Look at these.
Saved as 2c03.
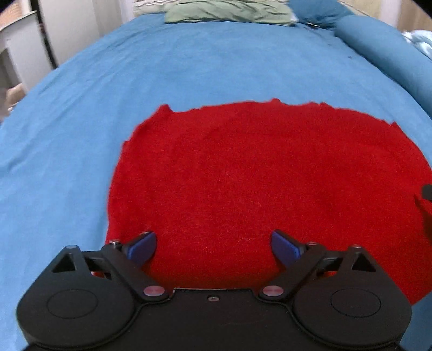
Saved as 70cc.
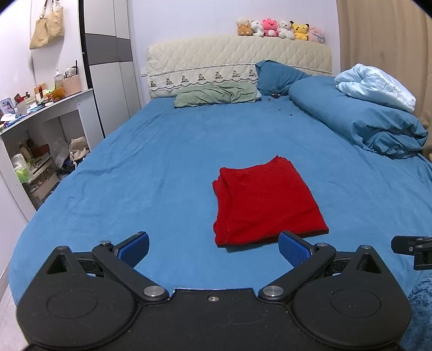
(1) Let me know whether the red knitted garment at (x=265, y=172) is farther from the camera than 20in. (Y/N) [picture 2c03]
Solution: N.
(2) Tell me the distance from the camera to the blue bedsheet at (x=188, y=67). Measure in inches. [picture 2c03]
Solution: The blue bedsheet at (x=188, y=67) has a depth from the camera of 13.0in.
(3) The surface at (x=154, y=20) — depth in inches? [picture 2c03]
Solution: The distance from the camera to the surface at (x=154, y=20) is 29.3in.
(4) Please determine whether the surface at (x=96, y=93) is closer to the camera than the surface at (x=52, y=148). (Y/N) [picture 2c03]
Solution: N.
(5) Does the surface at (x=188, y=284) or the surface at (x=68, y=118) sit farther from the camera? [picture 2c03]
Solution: Comparing the surface at (x=68, y=118) and the surface at (x=188, y=284), the more distant object is the surface at (x=68, y=118).
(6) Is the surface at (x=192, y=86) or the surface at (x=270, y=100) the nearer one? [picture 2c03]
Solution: Of the surface at (x=192, y=86) and the surface at (x=270, y=100), the camera is closer to the surface at (x=270, y=100).
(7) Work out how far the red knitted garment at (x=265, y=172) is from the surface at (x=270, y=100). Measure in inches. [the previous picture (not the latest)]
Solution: The Euclidean distance from the red knitted garment at (x=265, y=172) to the surface at (x=270, y=100) measures 5.0in.
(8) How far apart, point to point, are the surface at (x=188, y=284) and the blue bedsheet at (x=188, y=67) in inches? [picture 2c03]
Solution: The estimated distance from the blue bedsheet at (x=188, y=67) to the surface at (x=188, y=284) is 14.2in.
